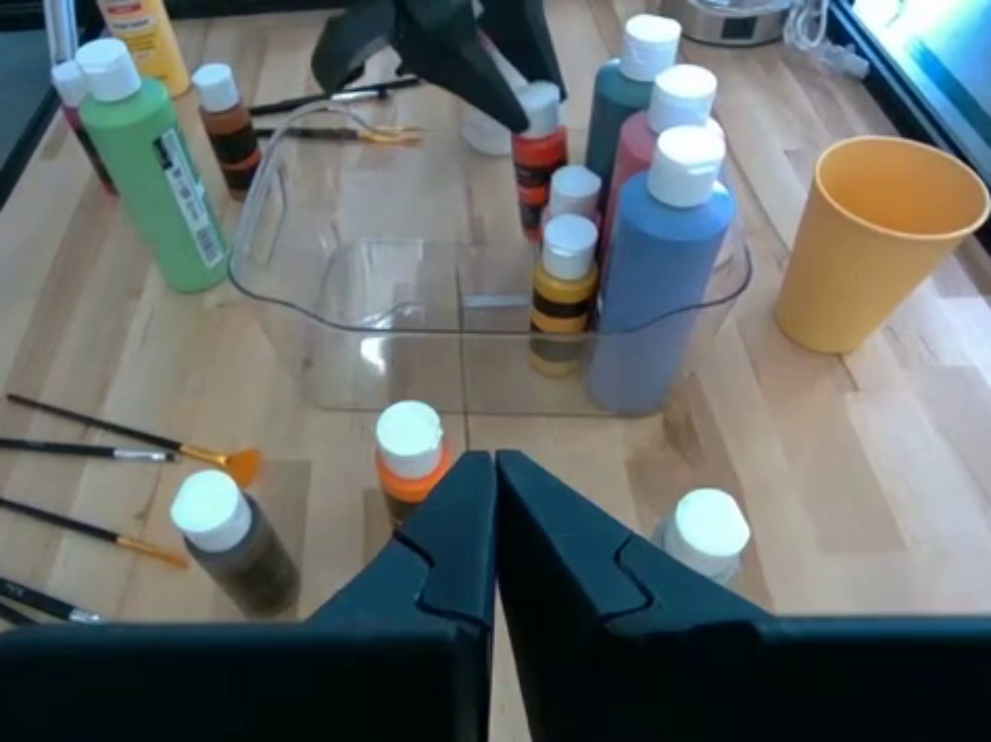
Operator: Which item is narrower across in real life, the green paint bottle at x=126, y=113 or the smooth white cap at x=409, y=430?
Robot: The smooth white cap.
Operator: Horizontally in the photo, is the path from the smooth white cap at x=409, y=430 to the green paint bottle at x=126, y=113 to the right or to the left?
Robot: Left.
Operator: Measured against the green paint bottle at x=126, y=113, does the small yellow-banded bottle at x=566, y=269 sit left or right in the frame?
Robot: Right.
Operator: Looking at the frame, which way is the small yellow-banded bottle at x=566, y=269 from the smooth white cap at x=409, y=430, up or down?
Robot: Up.
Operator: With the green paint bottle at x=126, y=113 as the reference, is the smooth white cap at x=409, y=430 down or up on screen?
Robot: Down.
